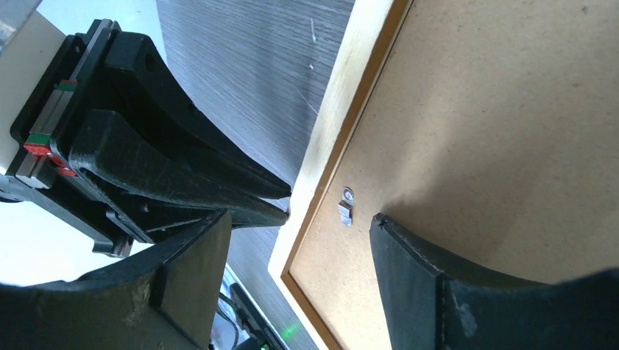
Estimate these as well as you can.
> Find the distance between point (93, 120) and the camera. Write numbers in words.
Four inches
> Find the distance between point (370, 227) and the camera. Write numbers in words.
Six inches
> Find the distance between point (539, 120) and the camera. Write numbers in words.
Three inches
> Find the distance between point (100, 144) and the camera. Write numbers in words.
Four inches
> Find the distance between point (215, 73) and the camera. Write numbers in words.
Ten inches
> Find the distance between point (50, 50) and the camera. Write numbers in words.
Five inches
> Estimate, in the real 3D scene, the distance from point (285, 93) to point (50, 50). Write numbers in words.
Four inches
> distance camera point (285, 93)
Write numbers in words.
Eight inches
